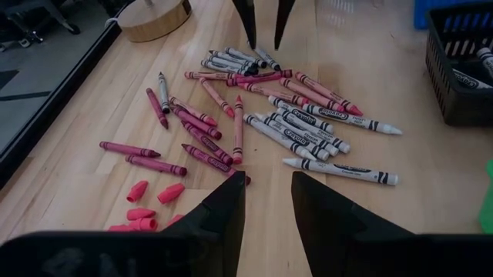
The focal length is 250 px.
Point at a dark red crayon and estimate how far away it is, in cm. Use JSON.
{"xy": [155, 165], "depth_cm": 25.9}
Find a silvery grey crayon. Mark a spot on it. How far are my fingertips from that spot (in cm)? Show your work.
Where the fingertips would meet: at (271, 184), depth ~ 11.0 cm
Silvery grey crayon: at (365, 174), depth ~ 20.0 cm
Ahead = object depth - fingertip depth = 20.0 - 11.0 = 9.0 cm
Right of the fingertips ~ 8.4 cm
Down from the fingertips ~ 0.8 cm
Straight-line distance = sqrt(ahead**2 + right**2 + down**2) = sqrt(9.0**2 + 8.4**2 + 0.8**2) = 12.3 cm
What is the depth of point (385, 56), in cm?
28.0
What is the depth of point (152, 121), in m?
0.313
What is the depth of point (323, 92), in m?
0.263
